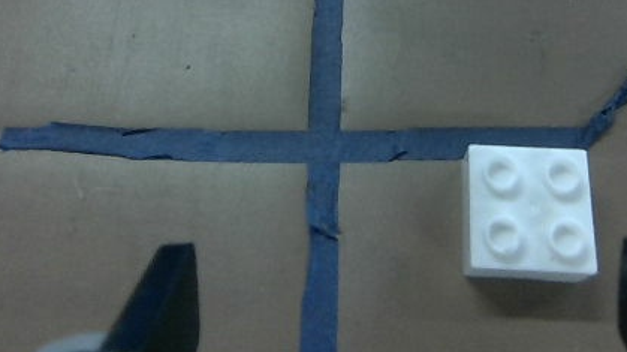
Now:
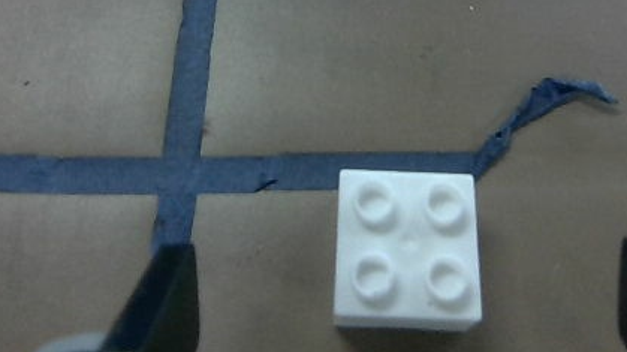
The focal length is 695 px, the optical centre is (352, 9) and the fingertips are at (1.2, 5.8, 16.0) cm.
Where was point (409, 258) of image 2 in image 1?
[534, 221]
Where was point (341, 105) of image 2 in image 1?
[460, 85]
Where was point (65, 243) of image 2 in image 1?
[234, 203]
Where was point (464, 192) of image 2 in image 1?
[580, 165]
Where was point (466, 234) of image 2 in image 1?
[582, 201]
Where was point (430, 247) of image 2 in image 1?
[551, 212]
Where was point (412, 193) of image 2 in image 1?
[534, 166]
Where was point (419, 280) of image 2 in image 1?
[543, 239]
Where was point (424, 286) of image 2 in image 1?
[547, 245]
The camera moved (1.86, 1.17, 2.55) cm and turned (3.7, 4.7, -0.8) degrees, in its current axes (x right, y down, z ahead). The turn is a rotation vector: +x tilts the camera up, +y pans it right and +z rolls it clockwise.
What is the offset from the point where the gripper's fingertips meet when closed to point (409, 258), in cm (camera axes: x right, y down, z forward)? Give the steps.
Same point in image 1: (534, 221)
Lens distortion: small
With the camera's turn undone = (534, 221) rotated by (-3.7, -4.7, 0.8) degrees = (474, 269)
Shift in x = 474 - 409 = 65 px
Pixels from centre = 474 - 352 = 122 px
Depth = (focal length * move right - pixels from centre * move ahead) / shift = (695 * 1.86 - 122 * 2.55) / 65 = (1292.7 - 311.1) / 65 = 981.6 / 65 = 15.1 cm
Right of the camera = (x - centre x) * depth / focal length = (409 - 352) * 15.1 / 695 = 1.2 cm
Down from the camera = (y - centre y) * depth / focal length = (258 - 9) * 15.1 / 695 = 5.4 cm
From the fingertips = (right, down, depth) - fingertips = (1.2, 5.4, 15.1) - (1.2, 5.8, 16.0) = (0.0, -0.4, -0.9) cm
Would closing now pinch that exact spot? yes
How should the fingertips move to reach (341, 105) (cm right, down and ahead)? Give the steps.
Same point in image 1: (460, 85)
Lens distortion: small
With the camera's turn undone = (460, 85) rotated by (-3.7, -4.7, 0.8) degrees = (402, 131)
Shift in x = 402 - 341 = 61 px
Pixels from centre = 402 - 352 = 50 px
Depth = (focal length * move right - pixels from centre * move ahead) / shift = (695 * 1.86 - 50 * 2.55) / 61 = (1292.7 - 127.5) / 61 = 1165.2 / 61 = 19.1 cm
Right of the camera = (x - centre x) * depth / focal length = (341 - 352) * 19.1 / 695 = -0.3 cm
Down from the camera = (y - centre y) * depth / focal length = (105 - 9) * 19.1 / 695 = 2.6 cm
From the fingertips = (right, down, depth) - fingertips = (-0.3, 2.6, 19.1) - (1.2, 5.8, 16.0) = (-1.5, -3.2, 3.1) cm
Would closing now pinch that exact spot? no
